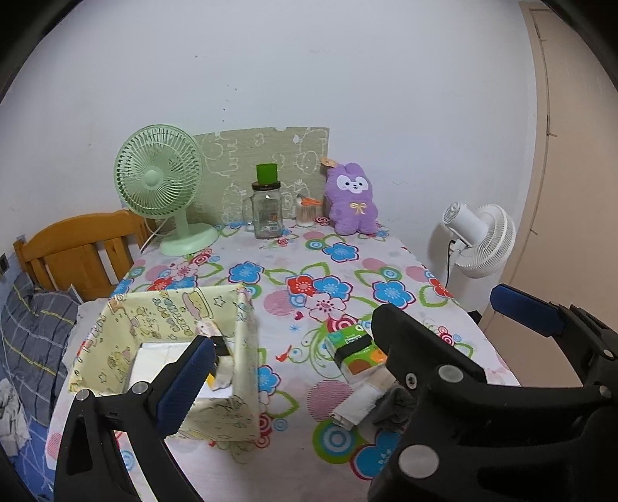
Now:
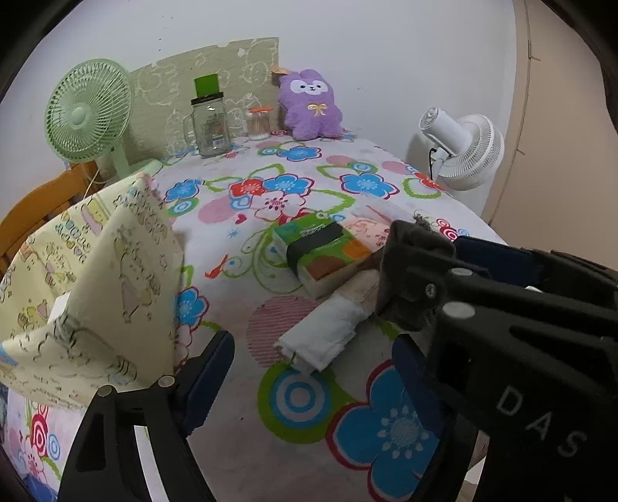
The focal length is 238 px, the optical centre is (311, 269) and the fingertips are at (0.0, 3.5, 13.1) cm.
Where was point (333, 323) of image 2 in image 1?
[361, 401]
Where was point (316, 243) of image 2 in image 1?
[355, 349]
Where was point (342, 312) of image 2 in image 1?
[368, 395]
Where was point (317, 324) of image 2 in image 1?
[354, 401]
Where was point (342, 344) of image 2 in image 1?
[367, 411]
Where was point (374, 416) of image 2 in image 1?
[377, 452]
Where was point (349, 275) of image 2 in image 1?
[373, 371]
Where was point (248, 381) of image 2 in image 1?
[308, 428]
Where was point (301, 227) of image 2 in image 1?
[345, 336]
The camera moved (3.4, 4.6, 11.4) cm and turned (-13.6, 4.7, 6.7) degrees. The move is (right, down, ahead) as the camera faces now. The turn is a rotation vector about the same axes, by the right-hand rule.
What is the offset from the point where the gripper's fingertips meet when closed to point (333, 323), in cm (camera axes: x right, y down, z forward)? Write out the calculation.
Match in image 1: (361, 401)
Lens distortion: too large to triangulate
Depth by eye ≈ 14.4 cm
Right of the camera = (x − centre x) × depth / focal length = (333 − 311) × 14.4 / 238 = 1.3 cm
Down from the camera = (y − centre y) × depth / focal length = (323 − 269) × 14.4 / 238 = 3.3 cm
Offset = (right, down, depth) − fingertips = (1.3, 3.3, 14.4) − (0.0, 3.5, 13.1) = (1.3, -0.2, 1.3) cm
Between the fingers? maybe
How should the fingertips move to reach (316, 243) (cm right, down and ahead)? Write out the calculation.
Match in image 1: (355, 349)
Lens distortion: too large to triangulate
Depth by eye ≈ 18.8 cm
Right of the camera = (x − centre x) × depth / focal length = (316 − 311) × 18.8 / 238 = 0.4 cm
Down from the camera = (y − centre y) × depth / focal length = (243 − 269) × 18.8 / 238 = -2.1 cm
Offset = (right, down, depth) − fingertips = (0.4, -2.1, 18.8) − (0.0, 3.5, 13.1) = (0.4, -5.6, 5.7) cm
Between the fingers? no
